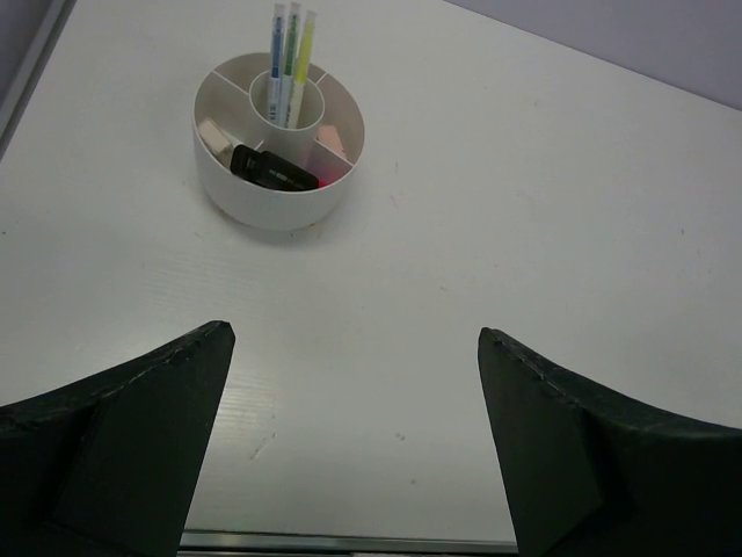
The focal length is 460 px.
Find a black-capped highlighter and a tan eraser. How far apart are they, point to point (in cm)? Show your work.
Black-capped highlighter: at (274, 170), depth ≈ 35.4 cm
Tan eraser: at (212, 135), depth ≈ 37.5 cm
Offset across the image ≈ 6.5 cm
Depth offset = 37.5 − 35.4 = 2.1 cm
Distance = √(offset across the image² + depth offset²) = √(6.5² + 2.1²) = 6.8 cm
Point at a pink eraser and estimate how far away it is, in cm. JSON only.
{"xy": [334, 137], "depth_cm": 42.8}
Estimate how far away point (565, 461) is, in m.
0.082
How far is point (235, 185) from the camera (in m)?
0.363
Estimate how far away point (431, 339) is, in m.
0.464
